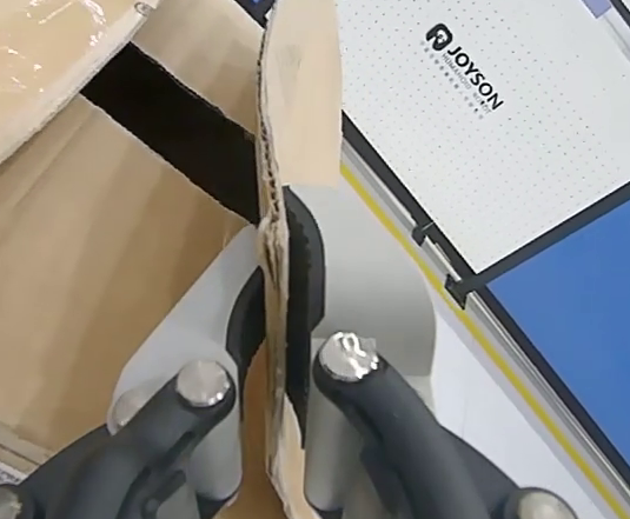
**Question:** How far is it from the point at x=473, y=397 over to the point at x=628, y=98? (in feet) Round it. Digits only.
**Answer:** 4

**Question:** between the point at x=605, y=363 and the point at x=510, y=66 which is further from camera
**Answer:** point at x=605, y=363

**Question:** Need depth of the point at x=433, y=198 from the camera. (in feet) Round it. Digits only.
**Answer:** 8

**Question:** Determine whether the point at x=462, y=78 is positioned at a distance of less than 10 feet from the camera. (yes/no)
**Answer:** Yes

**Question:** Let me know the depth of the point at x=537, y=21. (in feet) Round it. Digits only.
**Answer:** 7

